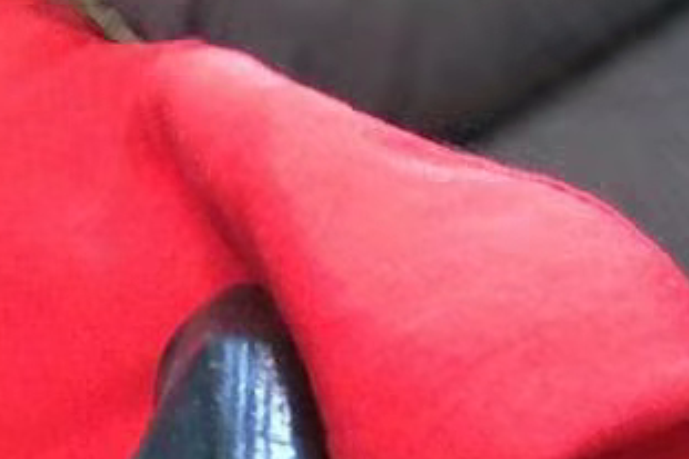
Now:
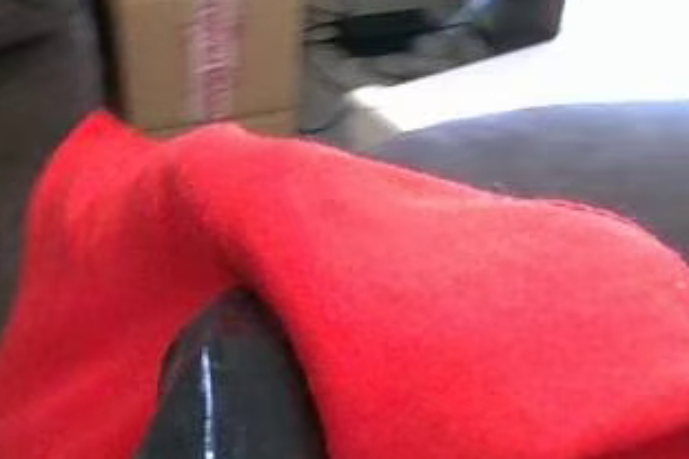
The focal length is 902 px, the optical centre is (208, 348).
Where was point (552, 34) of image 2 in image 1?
out of view
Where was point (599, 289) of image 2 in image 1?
on the gripper
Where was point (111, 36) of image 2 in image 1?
out of view
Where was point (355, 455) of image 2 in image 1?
on the gripper
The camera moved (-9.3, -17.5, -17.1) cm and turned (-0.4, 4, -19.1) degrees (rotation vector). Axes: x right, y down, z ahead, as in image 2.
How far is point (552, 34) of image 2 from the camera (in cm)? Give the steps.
Same point in image 1: out of view, so can't triangulate
Estimated depth ≈ 106.6 cm
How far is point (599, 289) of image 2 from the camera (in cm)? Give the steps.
Same point in image 1: it moves with the camera, so can't triangulate
Estimated depth ≈ 6.2 cm
